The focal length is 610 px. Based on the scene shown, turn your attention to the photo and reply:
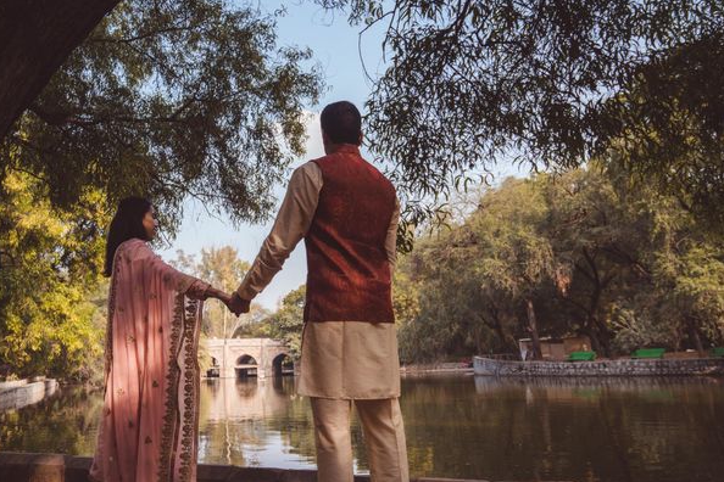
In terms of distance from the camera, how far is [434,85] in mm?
4468

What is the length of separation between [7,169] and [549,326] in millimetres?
33359

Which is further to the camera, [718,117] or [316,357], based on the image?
[718,117]

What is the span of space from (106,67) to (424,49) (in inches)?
146

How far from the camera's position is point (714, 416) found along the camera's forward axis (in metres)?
12.5

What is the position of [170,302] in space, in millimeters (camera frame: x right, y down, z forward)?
(-1031, 328, 3148)

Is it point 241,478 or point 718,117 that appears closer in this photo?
point 241,478

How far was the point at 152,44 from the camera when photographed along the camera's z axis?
633cm

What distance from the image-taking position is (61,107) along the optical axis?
570 cm

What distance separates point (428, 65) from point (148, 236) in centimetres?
234

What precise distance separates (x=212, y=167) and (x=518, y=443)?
267 inches

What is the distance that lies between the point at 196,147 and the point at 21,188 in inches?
417

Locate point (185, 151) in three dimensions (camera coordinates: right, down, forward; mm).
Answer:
(-1882, -954, 6253)

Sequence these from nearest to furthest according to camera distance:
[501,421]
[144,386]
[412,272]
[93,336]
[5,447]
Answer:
[144,386] < [5,447] < [501,421] < [93,336] < [412,272]

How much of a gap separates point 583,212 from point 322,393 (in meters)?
25.6

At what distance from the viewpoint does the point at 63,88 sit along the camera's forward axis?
5756 mm

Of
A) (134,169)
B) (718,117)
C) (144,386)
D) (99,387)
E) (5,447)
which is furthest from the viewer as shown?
(99,387)

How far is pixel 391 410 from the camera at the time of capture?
261 centimetres

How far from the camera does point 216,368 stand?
59255mm

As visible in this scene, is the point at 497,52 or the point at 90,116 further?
the point at 90,116

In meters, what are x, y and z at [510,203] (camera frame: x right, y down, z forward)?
(6.59, -1.73, 28.85)

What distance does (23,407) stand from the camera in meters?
19.4

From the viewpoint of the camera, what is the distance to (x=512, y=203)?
28.8 meters
